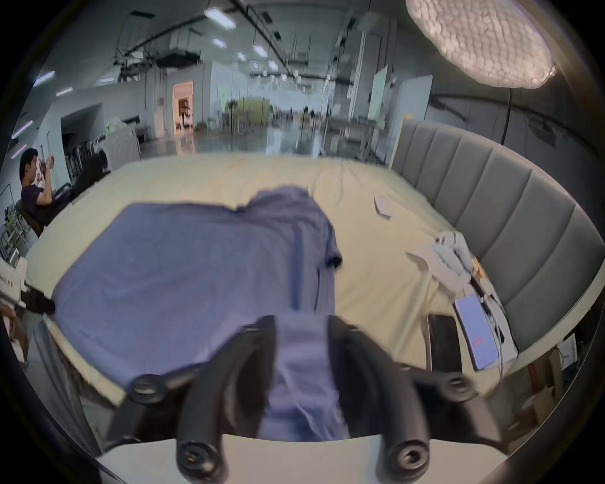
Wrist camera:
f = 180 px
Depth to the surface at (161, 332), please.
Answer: It's roughly 18.5 cm from the lens.
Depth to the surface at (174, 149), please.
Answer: It's roughly 333.0 cm from the lens.
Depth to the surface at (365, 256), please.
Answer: It's roughly 35.7 cm from the lens.
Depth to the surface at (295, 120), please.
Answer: It's roughly 548.8 cm from the lens.
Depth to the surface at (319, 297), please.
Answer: It's roughly 27.3 cm from the lens.
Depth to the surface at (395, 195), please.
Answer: It's roughly 63.6 cm from the lens.
